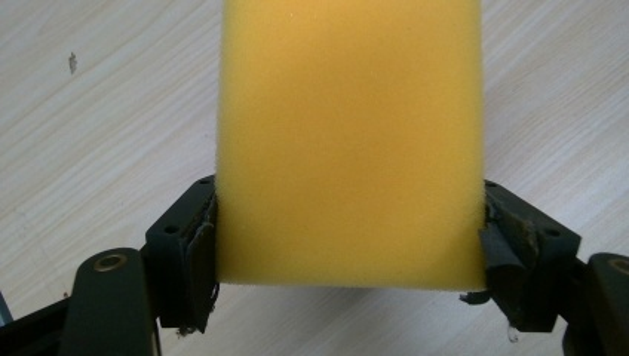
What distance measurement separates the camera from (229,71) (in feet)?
0.276

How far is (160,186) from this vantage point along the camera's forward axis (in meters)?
0.191

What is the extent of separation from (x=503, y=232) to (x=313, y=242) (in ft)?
0.153

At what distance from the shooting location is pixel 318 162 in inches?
3.17

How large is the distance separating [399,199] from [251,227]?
0.037 m

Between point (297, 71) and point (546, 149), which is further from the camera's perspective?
point (546, 149)

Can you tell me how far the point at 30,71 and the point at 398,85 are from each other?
0.261m

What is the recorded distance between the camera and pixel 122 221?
190 millimetres

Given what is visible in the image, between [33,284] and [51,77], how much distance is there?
13.4 centimetres

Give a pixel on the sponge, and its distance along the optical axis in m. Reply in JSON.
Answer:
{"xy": [349, 140], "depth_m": 0.081}

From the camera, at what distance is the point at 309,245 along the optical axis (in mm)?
79

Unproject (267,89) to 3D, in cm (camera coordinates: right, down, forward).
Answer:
(-1.2, -2.3, 8.2)

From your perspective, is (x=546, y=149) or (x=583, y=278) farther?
(x=546, y=149)

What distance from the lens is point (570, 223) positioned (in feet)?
0.518

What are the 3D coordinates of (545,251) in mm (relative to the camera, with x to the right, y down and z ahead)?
(48, 15, 66)

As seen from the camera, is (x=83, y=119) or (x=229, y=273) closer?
(x=229, y=273)

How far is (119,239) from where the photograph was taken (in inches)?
7.40

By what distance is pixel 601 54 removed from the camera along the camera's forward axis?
17.1 cm
